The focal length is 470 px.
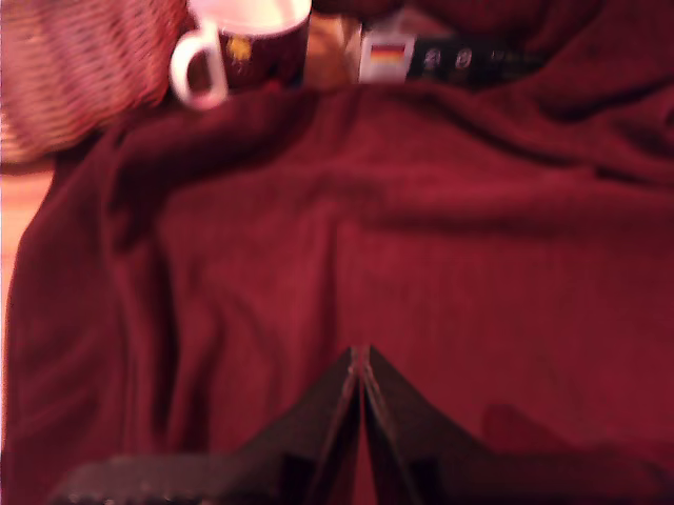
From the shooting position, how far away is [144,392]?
0.726 feet

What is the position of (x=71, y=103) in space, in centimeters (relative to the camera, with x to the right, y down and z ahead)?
(-16.5, -9.4, 29.3)

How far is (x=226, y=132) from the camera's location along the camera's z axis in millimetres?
311

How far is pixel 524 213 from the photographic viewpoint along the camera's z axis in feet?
1.012

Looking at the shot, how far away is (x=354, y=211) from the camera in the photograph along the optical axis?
12.28 inches

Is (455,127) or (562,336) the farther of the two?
(455,127)

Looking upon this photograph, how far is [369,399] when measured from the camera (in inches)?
4.11

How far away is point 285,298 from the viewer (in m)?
0.270

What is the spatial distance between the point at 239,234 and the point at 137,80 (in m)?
0.126

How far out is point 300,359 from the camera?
0.246 metres

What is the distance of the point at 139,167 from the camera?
281 mm

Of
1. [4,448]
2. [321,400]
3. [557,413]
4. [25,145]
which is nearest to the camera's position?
[321,400]

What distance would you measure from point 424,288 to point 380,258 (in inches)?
1.31

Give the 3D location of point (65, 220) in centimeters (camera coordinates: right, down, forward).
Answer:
(-15.5, -2.1, 27.0)

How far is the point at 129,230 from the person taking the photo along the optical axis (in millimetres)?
275

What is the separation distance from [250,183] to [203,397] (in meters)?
0.142

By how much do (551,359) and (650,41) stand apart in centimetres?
25.8

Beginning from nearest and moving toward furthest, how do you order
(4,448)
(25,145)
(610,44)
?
(4,448) < (25,145) < (610,44)

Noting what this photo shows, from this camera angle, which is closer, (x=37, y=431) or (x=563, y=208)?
(x=37, y=431)

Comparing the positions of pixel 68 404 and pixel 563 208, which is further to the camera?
pixel 563 208

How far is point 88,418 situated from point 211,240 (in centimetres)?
11.6

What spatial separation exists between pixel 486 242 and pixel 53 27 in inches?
11.10

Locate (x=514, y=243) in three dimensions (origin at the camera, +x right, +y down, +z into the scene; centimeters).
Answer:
(11.4, -0.9, 31.3)
